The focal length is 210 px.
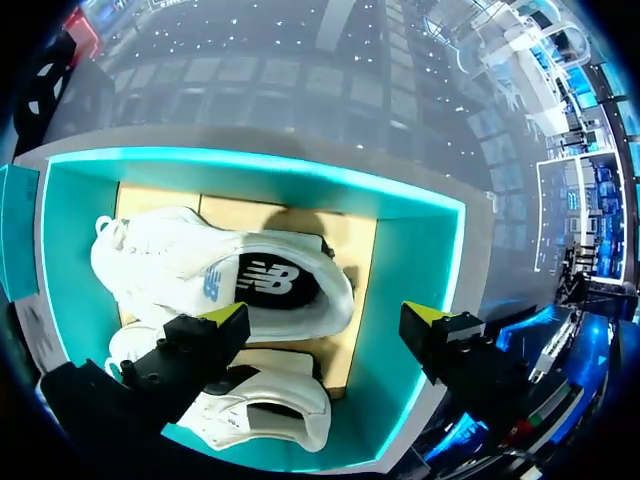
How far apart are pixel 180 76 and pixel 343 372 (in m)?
0.504

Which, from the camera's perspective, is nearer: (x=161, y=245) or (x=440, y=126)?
(x=161, y=245)

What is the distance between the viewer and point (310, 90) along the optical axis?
24.4cm

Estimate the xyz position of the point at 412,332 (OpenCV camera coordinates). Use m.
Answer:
(0.044, 0.052, 0.092)

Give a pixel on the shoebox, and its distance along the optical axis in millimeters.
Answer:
(412, 262), 178 millimeters

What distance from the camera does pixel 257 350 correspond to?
0.719 ft

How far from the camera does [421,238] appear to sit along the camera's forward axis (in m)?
0.170

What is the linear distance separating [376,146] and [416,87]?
0.163 metres

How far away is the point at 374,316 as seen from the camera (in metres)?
0.230

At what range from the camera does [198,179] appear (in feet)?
0.450

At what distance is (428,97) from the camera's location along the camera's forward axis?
289mm

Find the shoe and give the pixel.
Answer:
(171, 262)

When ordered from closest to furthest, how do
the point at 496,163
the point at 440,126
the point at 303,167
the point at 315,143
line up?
1. the point at 303,167
2. the point at 315,143
3. the point at 440,126
4. the point at 496,163

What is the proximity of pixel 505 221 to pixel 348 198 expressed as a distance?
1.420ft

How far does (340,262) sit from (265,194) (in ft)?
0.405

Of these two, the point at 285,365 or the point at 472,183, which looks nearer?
the point at 285,365

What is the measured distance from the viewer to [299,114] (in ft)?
0.794

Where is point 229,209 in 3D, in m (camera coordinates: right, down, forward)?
(-0.106, -0.023, 0.220)

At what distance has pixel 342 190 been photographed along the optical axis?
128 millimetres
